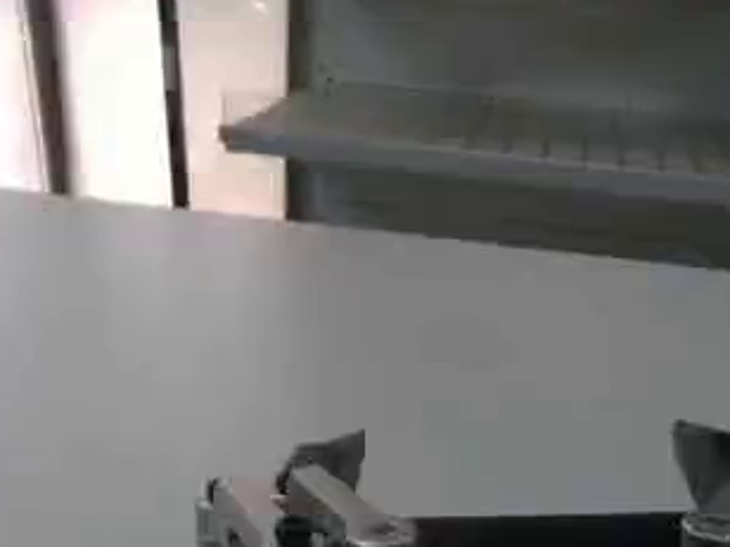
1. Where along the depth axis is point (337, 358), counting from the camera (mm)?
431 mm
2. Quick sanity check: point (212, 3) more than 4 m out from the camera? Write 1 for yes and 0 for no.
0
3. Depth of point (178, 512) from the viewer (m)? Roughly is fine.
0.32 m
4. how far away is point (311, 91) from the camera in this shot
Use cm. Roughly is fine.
144 cm
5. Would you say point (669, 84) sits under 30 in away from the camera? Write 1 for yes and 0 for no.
0
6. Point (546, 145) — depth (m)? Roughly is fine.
1.16 m
